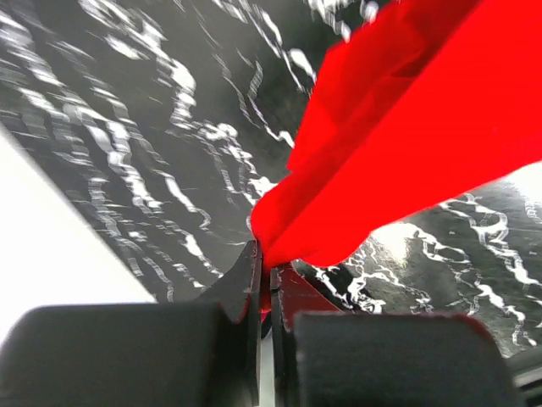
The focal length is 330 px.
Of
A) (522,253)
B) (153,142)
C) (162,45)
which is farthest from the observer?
(153,142)

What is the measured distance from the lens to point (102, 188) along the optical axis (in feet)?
1.370

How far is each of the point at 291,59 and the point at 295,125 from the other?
61mm

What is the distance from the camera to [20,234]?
43.1 cm

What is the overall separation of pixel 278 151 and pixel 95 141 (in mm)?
230

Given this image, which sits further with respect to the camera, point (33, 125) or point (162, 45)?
point (33, 125)

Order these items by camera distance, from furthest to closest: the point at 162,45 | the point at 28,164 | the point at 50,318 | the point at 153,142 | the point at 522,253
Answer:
the point at 28,164 → the point at 153,142 → the point at 162,45 → the point at 522,253 → the point at 50,318

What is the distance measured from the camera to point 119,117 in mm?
378

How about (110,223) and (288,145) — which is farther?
(110,223)

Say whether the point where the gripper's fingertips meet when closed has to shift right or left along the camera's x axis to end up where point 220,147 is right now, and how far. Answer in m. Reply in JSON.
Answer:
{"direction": "left", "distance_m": 0.054}

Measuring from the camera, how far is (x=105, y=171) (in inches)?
16.05

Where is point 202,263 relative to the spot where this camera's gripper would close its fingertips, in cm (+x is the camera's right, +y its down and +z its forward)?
(-8.4, 5.1, 26.1)

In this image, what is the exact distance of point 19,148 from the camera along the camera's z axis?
17.16 inches

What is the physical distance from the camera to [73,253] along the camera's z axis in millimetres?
466

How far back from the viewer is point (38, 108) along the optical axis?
0.406 meters

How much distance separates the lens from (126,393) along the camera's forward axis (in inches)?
1.24

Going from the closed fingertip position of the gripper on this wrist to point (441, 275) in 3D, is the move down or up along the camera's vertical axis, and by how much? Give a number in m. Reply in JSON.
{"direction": "down", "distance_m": 0.050}

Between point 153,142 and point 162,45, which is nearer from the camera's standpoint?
point 162,45

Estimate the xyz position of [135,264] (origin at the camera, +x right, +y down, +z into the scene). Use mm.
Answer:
(-184, 78, 442)

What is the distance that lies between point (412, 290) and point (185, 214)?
0.268 m

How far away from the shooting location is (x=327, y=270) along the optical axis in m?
0.365

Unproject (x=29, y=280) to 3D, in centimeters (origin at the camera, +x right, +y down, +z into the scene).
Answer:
(-30.3, 9.2, 40.7)

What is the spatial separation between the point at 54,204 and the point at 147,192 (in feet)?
0.516

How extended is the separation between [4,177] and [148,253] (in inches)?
9.43

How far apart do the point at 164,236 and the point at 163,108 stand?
0.155 metres

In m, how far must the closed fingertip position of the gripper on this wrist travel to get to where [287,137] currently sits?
0.203

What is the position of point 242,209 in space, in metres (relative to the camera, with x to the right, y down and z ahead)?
(-0.033, 0.003, 0.371)
